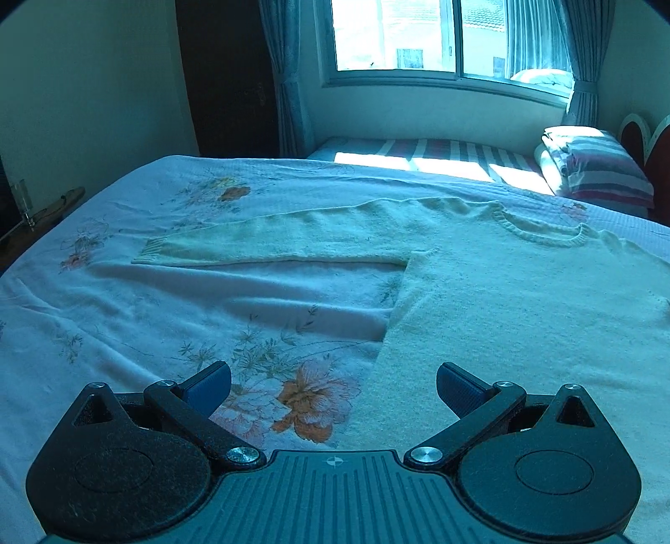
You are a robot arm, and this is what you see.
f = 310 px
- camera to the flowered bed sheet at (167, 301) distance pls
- 33.9 cm
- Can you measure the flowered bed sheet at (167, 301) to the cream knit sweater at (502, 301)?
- 37.8 cm
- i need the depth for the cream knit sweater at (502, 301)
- 29.0 cm
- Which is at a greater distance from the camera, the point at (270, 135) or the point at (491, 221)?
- the point at (270, 135)
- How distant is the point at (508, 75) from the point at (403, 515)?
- 239.0 cm
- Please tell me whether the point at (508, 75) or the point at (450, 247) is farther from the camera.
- the point at (508, 75)
